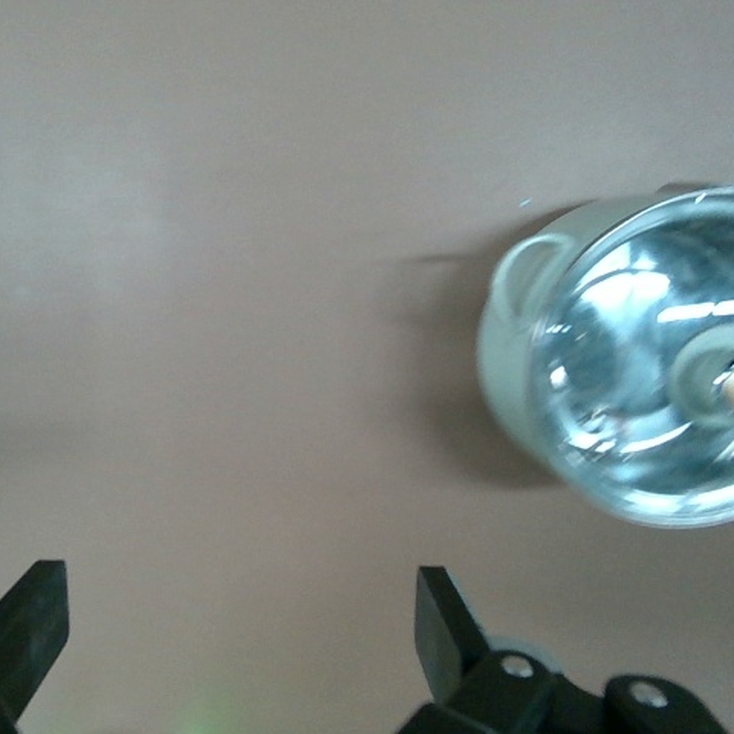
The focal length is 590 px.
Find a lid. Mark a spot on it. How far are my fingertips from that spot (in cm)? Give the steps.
Where the fingertips would meet: at (242, 597), depth ≈ 16.4 cm
Lid: at (647, 355), depth ≈ 49.4 cm
Ahead = object depth - fingertip depth = 49.4 - 16.4 = 33.0 cm
Right of the fingertips ≈ 31.9 cm
Down from the fingertips ≈ -7.7 cm
Total distance = √(ahead² + right² + down²) = √(33.0² + 31.9² + (-7.7)²) = 46.5 cm
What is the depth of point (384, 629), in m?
0.618
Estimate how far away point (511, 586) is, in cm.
60.0
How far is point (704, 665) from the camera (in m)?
0.608
